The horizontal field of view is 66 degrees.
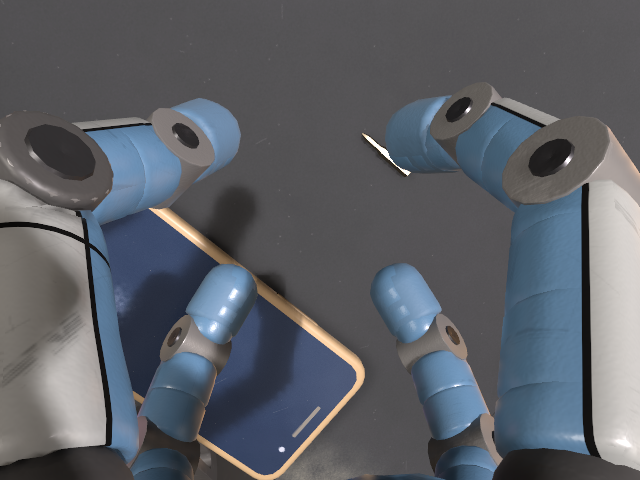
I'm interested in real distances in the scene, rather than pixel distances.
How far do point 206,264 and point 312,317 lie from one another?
2.24 inches

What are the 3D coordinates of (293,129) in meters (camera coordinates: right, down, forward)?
(-0.012, -0.049, 0.218)

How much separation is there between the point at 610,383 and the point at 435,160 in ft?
0.198

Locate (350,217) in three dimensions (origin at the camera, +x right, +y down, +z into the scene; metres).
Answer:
(0.014, -0.010, 0.230)

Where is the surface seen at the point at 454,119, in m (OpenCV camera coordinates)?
(0.024, -0.022, 0.090)

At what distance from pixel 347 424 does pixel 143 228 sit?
13.9cm

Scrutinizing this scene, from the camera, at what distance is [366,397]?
25.0 centimetres

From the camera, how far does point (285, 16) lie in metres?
0.208

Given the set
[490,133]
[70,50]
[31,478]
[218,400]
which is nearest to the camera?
[31,478]

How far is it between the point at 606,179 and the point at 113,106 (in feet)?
0.641

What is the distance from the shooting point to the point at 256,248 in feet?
0.744

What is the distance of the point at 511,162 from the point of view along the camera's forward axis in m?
0.072

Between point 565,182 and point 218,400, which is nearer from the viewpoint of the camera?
point 565,182

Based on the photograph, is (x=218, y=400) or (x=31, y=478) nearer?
(x=31, y=478)

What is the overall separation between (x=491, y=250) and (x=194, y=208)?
0.467ft

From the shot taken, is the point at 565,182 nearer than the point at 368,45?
Yes

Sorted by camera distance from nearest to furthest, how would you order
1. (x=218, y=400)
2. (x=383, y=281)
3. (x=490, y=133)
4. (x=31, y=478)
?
(x=31, y=478)
(x=490, y=133)
(x=383, y=281)
(x=218, y=400)

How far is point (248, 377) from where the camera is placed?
0.752 ft

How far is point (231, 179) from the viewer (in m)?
0.219

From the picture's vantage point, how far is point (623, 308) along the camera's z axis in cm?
5.0

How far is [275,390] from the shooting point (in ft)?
0.763

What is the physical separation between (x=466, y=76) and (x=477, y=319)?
11.7 centimetres

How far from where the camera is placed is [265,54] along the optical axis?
0.690ft
